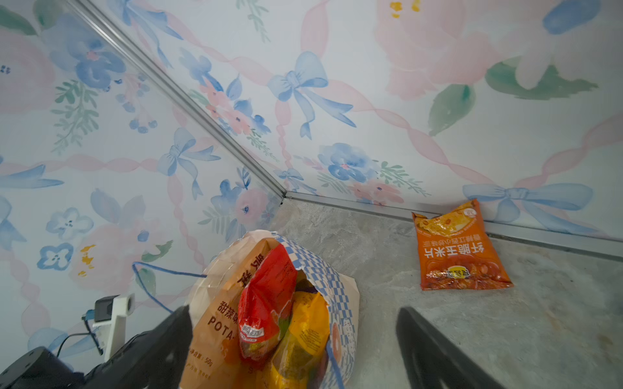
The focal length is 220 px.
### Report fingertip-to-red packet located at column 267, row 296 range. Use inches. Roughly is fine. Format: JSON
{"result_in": 11}

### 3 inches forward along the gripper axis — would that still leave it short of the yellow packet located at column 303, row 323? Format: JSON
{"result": true}

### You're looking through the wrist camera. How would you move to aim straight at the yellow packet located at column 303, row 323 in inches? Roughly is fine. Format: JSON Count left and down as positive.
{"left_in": 0, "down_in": 9}

